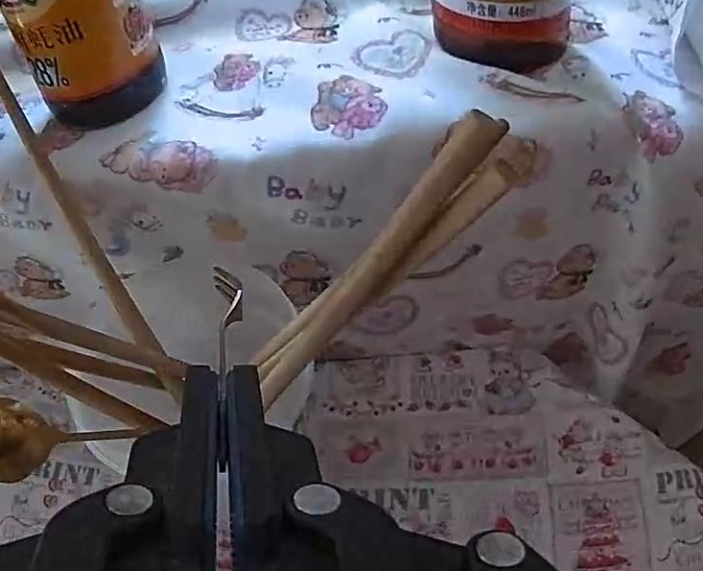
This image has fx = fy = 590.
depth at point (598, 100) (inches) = 8.3
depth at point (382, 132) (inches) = 8.4
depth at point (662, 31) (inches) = 9.4
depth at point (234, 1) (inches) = 10.4
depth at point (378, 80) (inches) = 8.9
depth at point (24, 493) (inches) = 11.0
